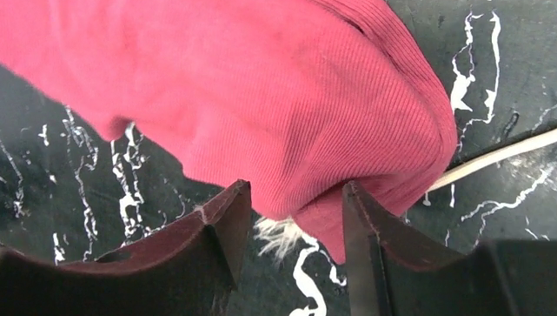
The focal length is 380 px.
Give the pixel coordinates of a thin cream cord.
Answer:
[552,133]

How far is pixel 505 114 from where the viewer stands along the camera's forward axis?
0.485ft

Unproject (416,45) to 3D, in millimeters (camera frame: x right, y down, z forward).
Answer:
(58, -47, 152)

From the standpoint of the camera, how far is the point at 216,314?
0.100 metres

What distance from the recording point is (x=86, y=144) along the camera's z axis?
271 millimetres

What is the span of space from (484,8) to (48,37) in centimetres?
22.4

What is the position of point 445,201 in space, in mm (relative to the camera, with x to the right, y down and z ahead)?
(79, 21, 171)

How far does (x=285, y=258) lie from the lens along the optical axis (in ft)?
0.742

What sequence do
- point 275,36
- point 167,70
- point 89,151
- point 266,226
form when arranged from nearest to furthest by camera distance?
1. point 275,36
2. point 167,70
3. point 266,226
4. point 89,151

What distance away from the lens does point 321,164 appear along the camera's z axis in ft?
0.544

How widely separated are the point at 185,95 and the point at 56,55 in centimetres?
8.7

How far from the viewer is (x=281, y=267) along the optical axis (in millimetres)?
229

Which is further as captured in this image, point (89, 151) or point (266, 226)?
point (89, 151)

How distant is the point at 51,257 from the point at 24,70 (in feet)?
0.560

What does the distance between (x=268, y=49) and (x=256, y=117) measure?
0.032 m

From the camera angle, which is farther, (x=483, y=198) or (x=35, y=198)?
(x=35, y=198)

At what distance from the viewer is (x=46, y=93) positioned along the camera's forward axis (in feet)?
0.804

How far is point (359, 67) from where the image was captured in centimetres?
14.4
